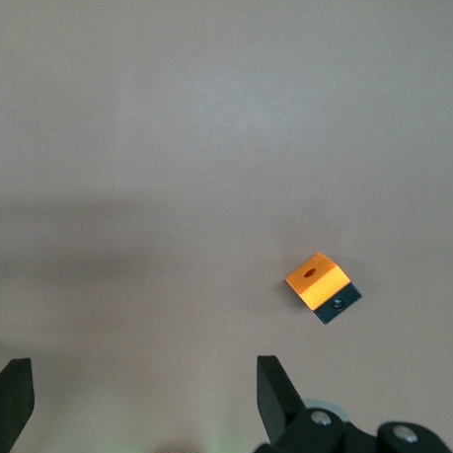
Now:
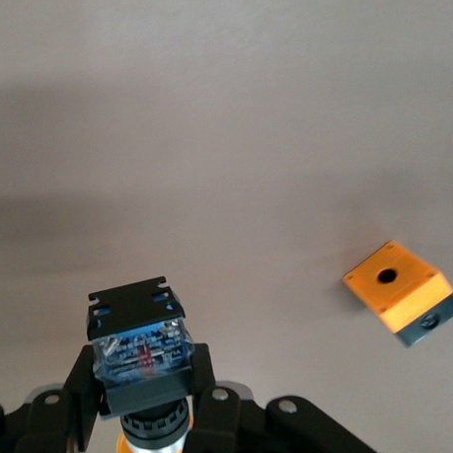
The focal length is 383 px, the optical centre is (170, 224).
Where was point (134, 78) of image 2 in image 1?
[141, 140]
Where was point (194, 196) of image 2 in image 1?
[177, 212]
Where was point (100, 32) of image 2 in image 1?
[123, 115]
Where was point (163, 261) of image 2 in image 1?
[156, 255]
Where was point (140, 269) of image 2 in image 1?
[141, 260]
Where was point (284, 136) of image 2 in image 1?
[233, 176]
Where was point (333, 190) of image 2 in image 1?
[269, 213]
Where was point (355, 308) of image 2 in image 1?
[299, 304]
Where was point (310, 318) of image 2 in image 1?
[264, 309]
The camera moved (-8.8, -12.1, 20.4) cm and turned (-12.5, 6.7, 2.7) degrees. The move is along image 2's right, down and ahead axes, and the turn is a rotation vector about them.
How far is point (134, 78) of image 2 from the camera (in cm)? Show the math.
Match in image 1: (141, 140)
Lens distortion: small
Corrected for the turn = (141, 140) rotated by (12.5, -6.7, -2.7) degrees = (85, 47)
Shift in x = 85 - 134 = -49 px
Pixels from centre = 85 - 170 = -85 px
Depth = (focal length × move right - pixels from centre × move ahead) / shift = (383 × (-8.8) - (-85) × 20.4) / (-49) = (-3370.4 - (-1734)) / (-49) = -1636.4 / (-49) = 33.4 cm
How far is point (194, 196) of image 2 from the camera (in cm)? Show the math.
Match in image 1: (177, 212)
Lens distortion: small
Corrected for the turn = (177, 212) rotated by (12.5, -6.7, -2.7) degrees = (129, 127)
Shift in y = 127 - 196 = -69 px
Pixels from centre = 127 - 224 = -97 px
Depth = (focal length × move down - pixels from centre × move ahead) / shift = (383 × (-12.1) - (-97) × 20.4) / (-69) = (-4634.3 - (-1978.8)) / (-69) = -2655.5 / (-69) = 38.5 cm
